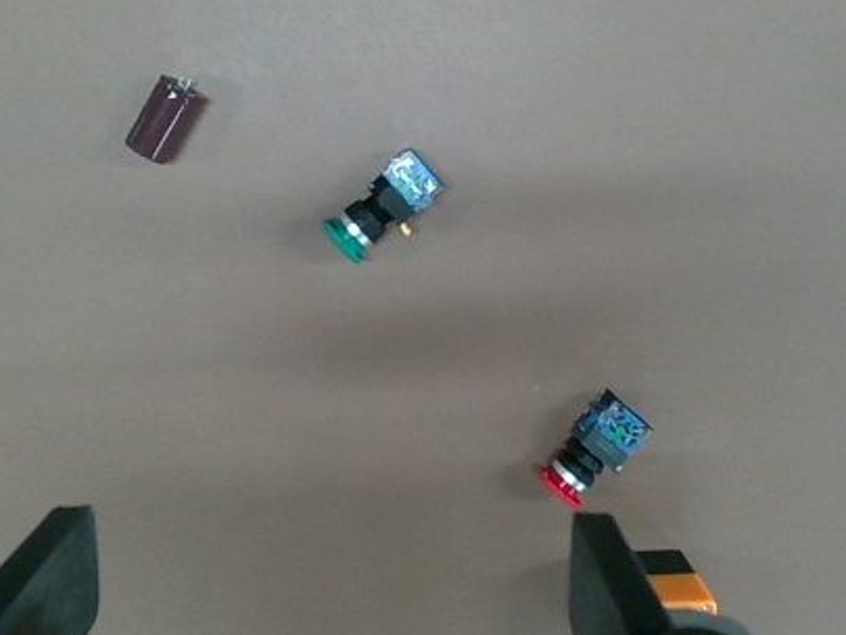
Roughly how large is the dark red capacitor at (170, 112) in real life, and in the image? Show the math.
True size: about 5.7 cm
Endpoints: (144, 157), (189, 80)
Size in pixels = sqrt((189 - 144)^2 + (157 - 80)^2) = 89 px
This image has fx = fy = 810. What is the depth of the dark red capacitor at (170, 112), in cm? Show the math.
Distance = focal length * true size / size in pixels = 810 * 5.7 / 89 = 51.9 cm
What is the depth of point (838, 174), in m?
0.541
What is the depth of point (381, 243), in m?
0.551
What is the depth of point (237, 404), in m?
0.570
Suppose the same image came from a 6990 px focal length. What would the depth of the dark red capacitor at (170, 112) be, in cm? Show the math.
Distance = focal length * true size / size in pixels = 6990 * 5.7 / 89 = 447.7 cm
